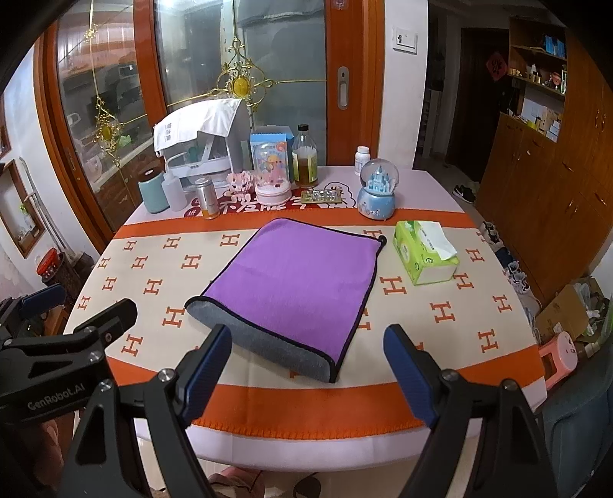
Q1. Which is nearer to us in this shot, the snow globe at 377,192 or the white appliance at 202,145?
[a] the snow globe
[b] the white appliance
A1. a

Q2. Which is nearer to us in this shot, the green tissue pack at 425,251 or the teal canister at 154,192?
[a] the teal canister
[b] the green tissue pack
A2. b

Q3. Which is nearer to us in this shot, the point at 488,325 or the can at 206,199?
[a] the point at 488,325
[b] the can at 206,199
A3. a

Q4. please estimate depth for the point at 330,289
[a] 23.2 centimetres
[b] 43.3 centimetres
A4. b

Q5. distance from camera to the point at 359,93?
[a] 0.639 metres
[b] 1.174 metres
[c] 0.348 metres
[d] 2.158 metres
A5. a

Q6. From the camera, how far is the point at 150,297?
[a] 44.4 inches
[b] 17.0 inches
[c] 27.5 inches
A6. b

